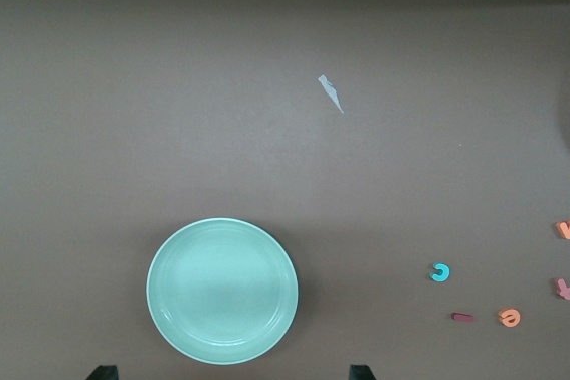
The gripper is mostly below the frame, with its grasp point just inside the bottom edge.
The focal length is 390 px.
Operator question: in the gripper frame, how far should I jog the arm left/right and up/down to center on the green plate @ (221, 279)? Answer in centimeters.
Left 4.1 cm, down 4.1 cm.
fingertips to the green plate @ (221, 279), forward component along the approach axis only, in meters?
0.359 m.
